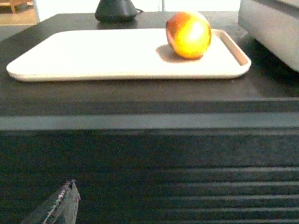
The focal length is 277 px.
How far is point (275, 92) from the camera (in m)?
0.29
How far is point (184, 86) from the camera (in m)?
0.32
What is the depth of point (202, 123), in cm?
29.8
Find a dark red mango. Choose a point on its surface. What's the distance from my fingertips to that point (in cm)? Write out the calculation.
Where the fingertips would meet: at (187, 189), depth ≈ 10.0 cm
Dark red mango: at (187, 34), depth ≈ 36.5 cm
Ahead = object depth − fingertip depth = 36.5 − 10.0 = 26.5 cm
Right of the fingertips ≈ 2.4 cm
Down from the fingertips ≈ -14.5 cm
Straight-line distance = √(ahead² + right² + down²) = √(26.5² + 2.4² + (-14.5)²) = 30.3 cm
